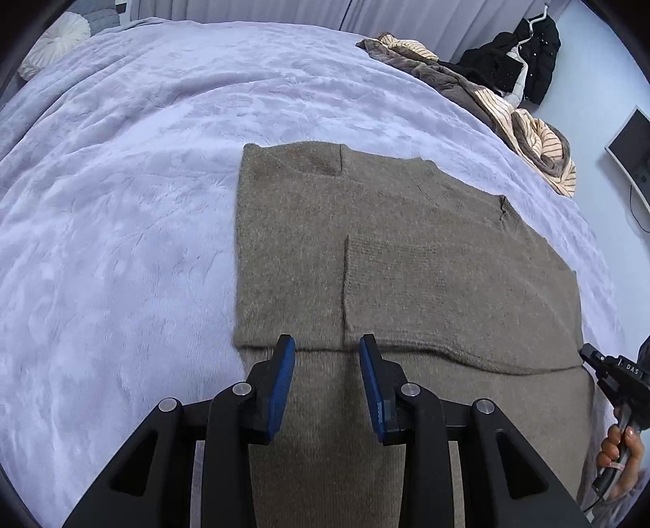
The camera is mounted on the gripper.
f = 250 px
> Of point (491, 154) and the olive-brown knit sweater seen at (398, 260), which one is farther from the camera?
Point (491, 154)
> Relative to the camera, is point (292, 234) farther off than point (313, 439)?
Yes
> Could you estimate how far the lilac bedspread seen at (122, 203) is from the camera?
About 14.7 centimeters
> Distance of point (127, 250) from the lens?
About 13.4 centimeters
